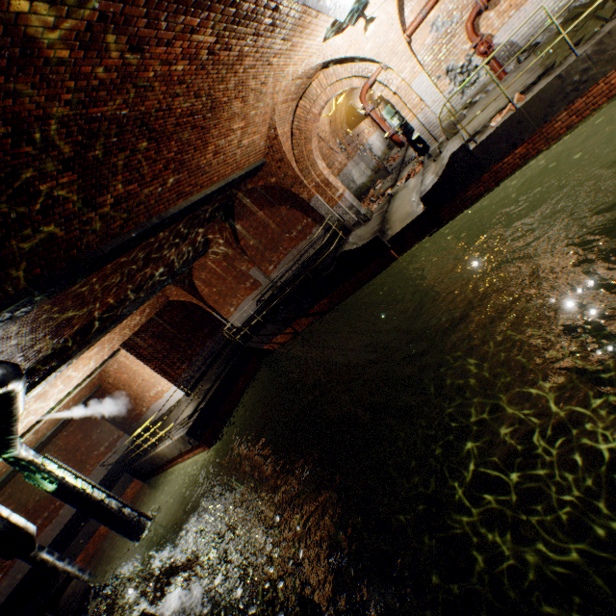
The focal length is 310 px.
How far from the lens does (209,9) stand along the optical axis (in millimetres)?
3738

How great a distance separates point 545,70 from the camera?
731 centimetres

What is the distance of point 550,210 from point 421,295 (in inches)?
167

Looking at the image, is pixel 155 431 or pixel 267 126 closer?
pixel 267 126

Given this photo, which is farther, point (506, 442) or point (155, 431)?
point (155, 431)

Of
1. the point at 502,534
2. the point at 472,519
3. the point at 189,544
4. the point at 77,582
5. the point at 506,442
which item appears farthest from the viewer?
the point at 189,544

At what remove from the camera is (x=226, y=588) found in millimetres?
11844

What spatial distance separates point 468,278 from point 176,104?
9457mm

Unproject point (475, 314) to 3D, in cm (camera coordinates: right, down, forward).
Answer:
(575, 21, 1055)

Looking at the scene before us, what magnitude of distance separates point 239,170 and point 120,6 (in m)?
6.81

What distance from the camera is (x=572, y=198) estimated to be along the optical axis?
797cm

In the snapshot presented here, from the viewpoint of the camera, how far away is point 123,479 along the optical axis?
1806 centimetres

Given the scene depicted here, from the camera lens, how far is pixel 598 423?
21.4 feet

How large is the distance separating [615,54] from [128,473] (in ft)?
83.9

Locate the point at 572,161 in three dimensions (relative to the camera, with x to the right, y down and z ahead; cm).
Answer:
(646, -359, 753)

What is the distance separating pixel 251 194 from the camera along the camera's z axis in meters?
13.2

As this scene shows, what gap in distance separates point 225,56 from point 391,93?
262 inches

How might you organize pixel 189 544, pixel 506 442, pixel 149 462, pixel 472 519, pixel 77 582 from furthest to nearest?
pixel 149 462, pixel 189 544, pixel 77 582, pixel 506 442, pixel 472 519

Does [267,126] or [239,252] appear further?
[239,252]

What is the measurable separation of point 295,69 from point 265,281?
9132mm

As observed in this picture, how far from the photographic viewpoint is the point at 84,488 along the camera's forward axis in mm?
11164

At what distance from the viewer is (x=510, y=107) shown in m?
7.38

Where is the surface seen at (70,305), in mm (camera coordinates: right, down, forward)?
(-5627, -57, 7305)
